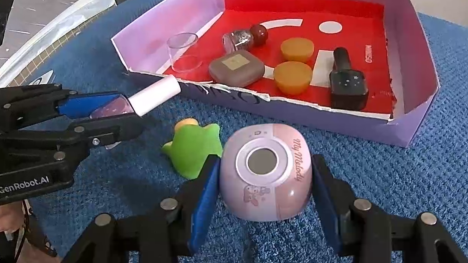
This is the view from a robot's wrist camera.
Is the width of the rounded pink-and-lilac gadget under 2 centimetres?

no

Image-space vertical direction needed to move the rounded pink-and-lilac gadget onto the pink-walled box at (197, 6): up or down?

up

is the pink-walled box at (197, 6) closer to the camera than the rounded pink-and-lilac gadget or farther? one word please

farther

